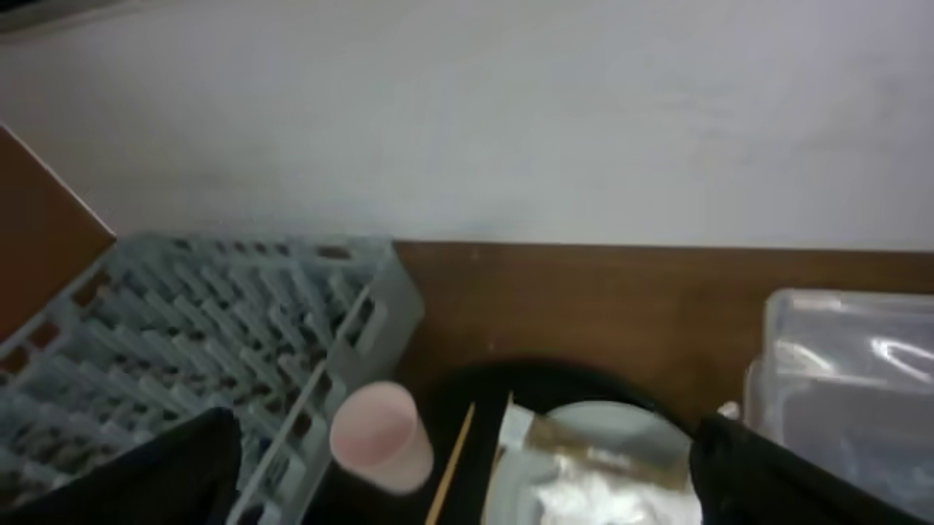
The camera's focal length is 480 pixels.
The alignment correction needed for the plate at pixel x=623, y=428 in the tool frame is 140 mm right and 236 mm down.
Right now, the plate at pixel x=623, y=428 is 369 mm from the gripper tips.
